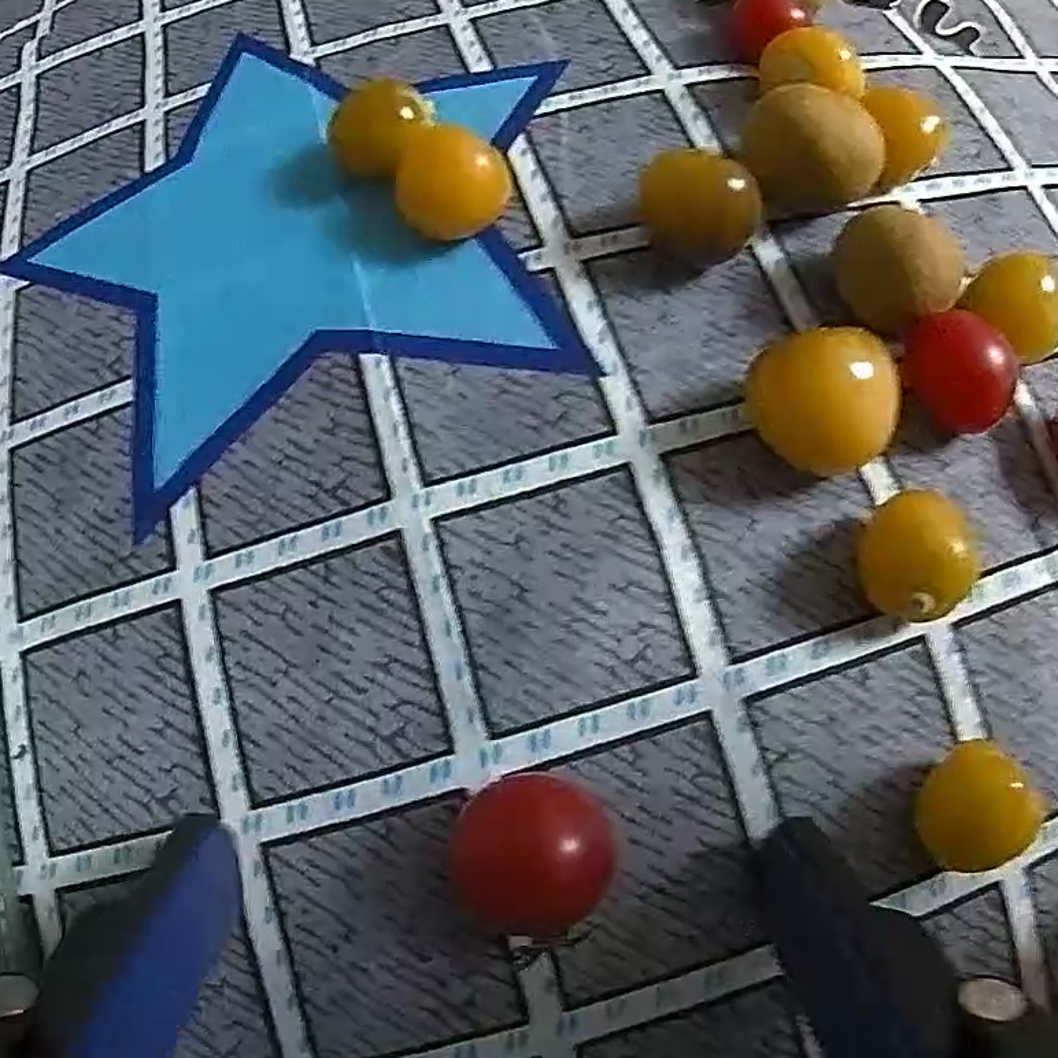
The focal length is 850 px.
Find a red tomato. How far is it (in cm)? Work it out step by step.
Pixel: (533, 854)
Endpoints: (471, 914), (592, 793)
Apparent size = √((592 − 471)² + (914 − 793)²) = 171 px
True size ≈ 2.2 cm
Distance from the camera = focal length × true size ÷ apparent size = 850 × 2.2 ÷ 171 = 10.9 cm
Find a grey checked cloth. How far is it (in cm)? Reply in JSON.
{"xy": [347, 654], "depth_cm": 13.2}
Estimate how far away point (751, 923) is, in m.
0.12
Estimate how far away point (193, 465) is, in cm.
14.3
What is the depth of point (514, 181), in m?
0.15
